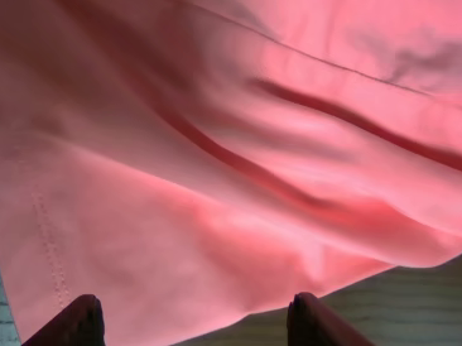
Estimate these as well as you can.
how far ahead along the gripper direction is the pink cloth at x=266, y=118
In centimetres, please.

About 9.1cm.

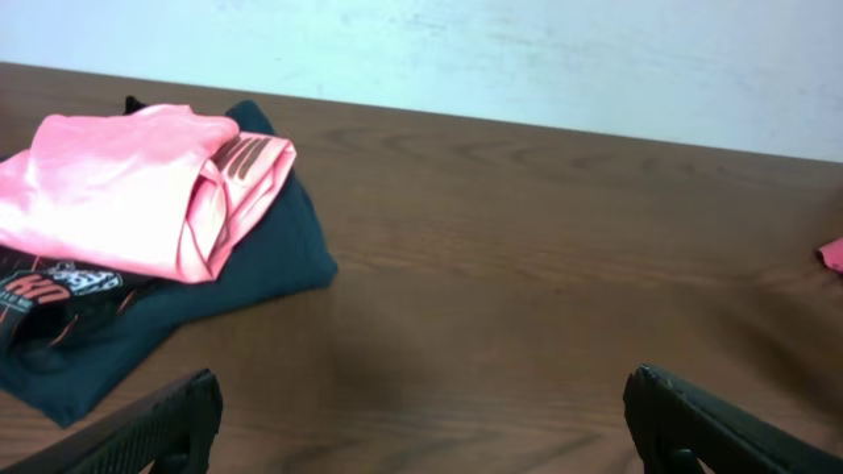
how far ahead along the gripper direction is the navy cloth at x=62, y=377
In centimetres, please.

About 17.9cm.

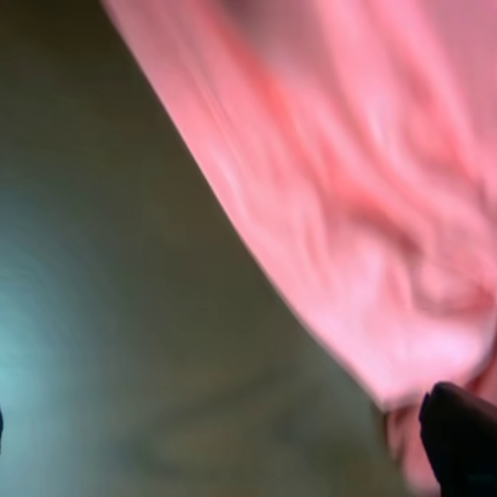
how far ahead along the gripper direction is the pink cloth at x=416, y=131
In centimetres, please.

About 16.6cm.

